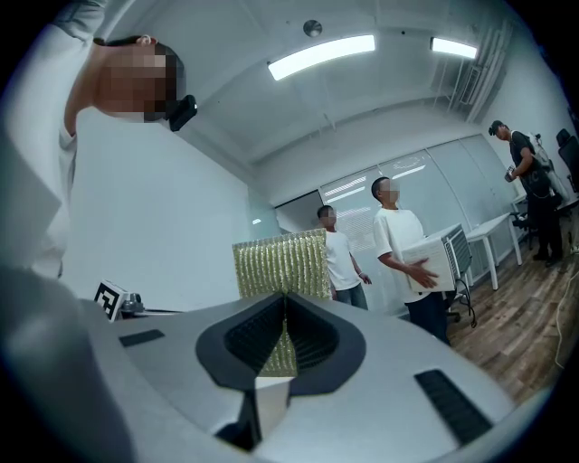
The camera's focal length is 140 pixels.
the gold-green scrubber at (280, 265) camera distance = 0.4ft
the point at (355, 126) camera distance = 7.4ft
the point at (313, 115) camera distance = 6.7ft
